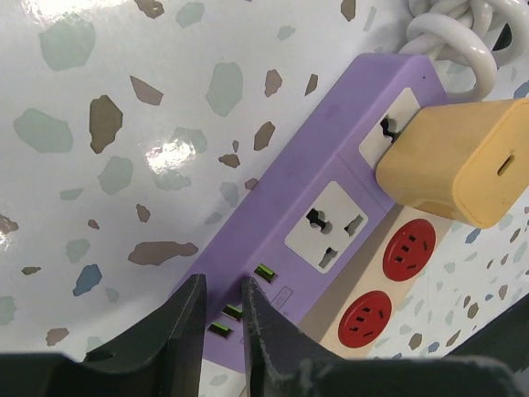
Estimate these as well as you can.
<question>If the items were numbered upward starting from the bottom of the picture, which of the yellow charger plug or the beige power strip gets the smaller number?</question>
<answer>the beige power strip</answer>
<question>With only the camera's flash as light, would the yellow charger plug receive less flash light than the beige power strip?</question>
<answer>no</answer>
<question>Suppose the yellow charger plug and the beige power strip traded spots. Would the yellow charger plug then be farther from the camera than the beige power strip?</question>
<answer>yes</answer>
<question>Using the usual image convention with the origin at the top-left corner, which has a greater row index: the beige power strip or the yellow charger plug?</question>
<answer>the beige power strip</answer>
